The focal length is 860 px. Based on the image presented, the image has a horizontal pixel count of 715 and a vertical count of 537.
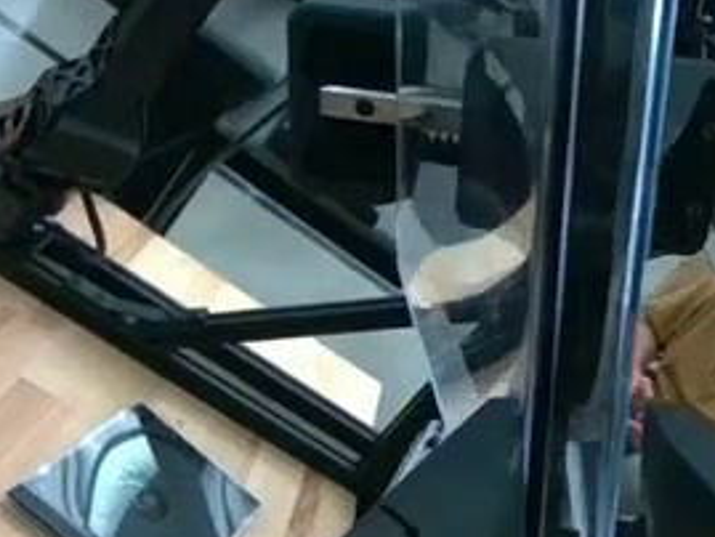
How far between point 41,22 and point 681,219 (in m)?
3.120

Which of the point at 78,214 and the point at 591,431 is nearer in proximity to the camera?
the point at 591,431

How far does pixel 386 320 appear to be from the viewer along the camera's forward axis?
0.678 m

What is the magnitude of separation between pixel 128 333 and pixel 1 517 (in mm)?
197

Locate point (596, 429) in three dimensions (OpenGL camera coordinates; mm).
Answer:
(30, -20, -103)

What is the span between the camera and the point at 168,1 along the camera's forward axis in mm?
599

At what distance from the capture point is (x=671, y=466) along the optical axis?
0.083 meters

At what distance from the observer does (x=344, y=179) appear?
0.278 m

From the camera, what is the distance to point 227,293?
866mm

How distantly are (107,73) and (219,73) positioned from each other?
1.284ft

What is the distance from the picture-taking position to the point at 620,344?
10.1 cm

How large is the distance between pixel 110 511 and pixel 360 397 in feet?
1.036

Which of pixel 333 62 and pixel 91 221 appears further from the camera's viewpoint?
pixel 91 221

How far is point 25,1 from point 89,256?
2.627 meters

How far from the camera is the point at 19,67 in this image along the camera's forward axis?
273.9 cm

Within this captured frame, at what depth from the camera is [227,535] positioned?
0.633 meters

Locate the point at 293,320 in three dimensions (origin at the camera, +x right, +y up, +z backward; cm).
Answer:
(-4.7, -4.1, -69.8)

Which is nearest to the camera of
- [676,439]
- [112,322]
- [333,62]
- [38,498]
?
[676,439]

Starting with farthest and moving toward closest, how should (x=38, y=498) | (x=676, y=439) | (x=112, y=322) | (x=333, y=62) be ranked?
1. (x=112, y=322)
2. (x=38, y=498)
3. (x=333, y=62)
4. (x=676, y=439)

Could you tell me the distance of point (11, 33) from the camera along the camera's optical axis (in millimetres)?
2866

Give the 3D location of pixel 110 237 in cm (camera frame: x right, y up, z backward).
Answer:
(-21.3, 2.6, -81.4)

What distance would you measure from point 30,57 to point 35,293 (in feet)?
7.593

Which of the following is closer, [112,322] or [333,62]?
[333,62]
